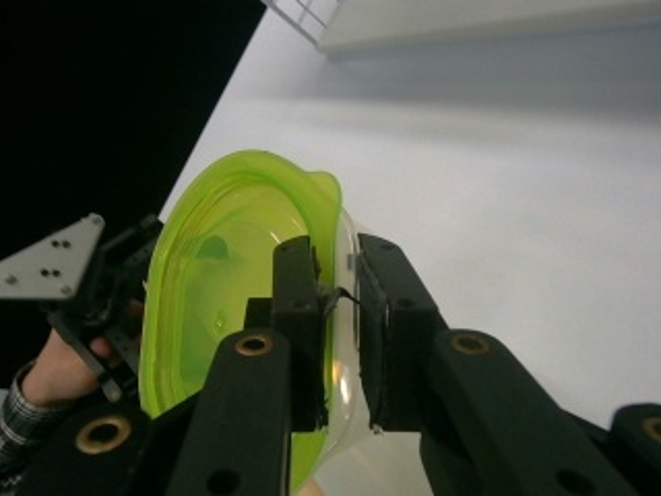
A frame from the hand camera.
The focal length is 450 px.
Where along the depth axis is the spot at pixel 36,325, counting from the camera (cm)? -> 110.4cm
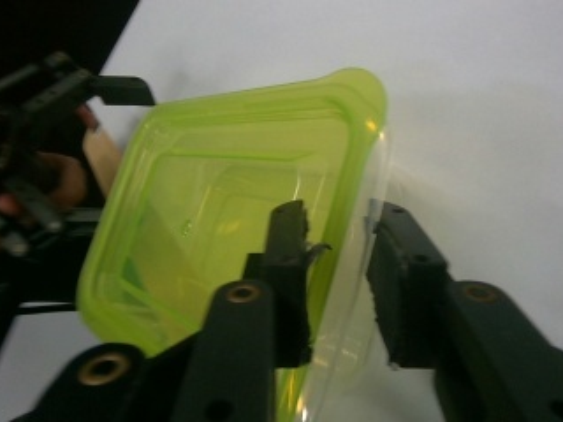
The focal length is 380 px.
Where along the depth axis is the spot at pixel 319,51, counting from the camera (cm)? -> 20.2cm
